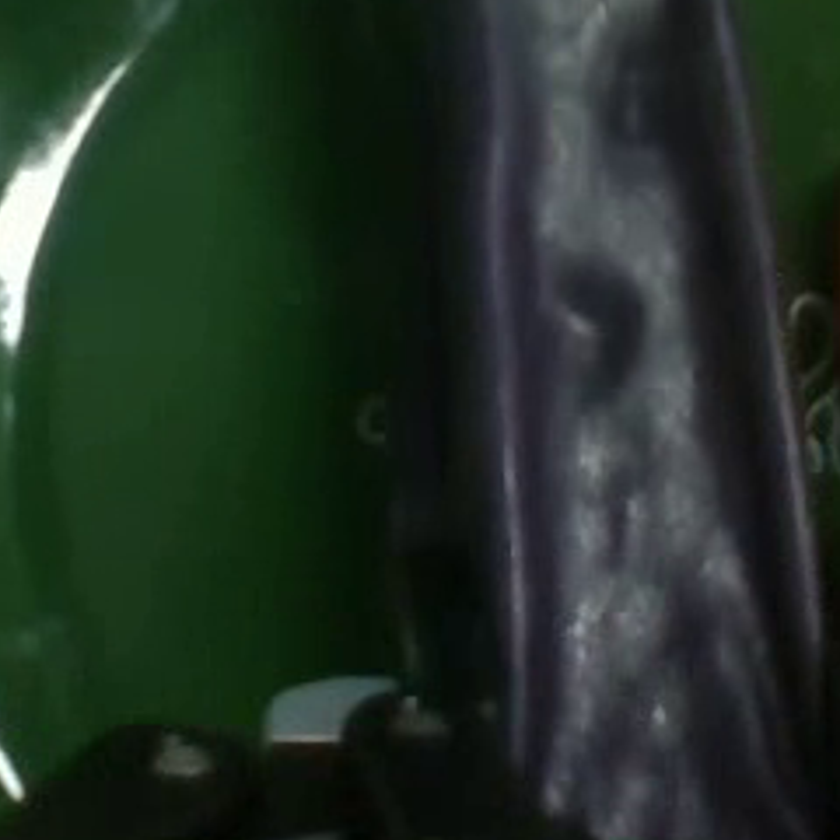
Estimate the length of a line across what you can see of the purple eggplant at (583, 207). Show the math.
Actual size ≈ 2.8 cm
Opposite edges: (437, 215), (765, 199)
Apparent size = √((765 - 437)² + (215 - 199)²) = 328 px
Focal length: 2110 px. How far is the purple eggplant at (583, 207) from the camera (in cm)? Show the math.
Depth = focal length × actual size / apparent size = 2110 × 2.8 / 328 = 18.0 cm
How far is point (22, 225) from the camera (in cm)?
23.8
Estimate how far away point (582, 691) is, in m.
0.162
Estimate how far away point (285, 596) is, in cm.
22.5
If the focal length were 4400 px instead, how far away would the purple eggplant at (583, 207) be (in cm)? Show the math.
Depth = focal length × actual size / apparent size = 4400 × 2.8 / 328 = 37.6 cm
